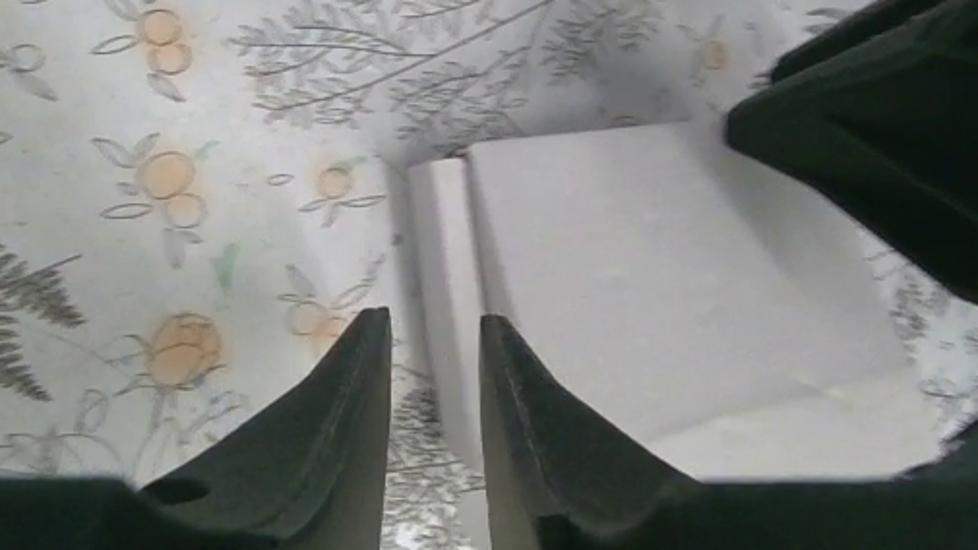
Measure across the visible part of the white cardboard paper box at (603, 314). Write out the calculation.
Physical size ≈ 12.8 cm
Edges: (427, 330), (876, 291)
Apparent size = √((876 - 427)² + (330 - 291)²) = 451 px
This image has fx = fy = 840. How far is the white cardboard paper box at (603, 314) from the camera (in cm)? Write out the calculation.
Distance = focal length × physical size / apparent size = 840 × 12.8 / 451 = 23.8 cm
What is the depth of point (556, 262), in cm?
21.0
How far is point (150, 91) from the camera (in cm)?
20.6
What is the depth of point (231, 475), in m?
0.078
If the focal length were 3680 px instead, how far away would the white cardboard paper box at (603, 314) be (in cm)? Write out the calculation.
Distance = focal length × physical size / apparent size = 3680 × 12.8 / 451 = 104.4 cm
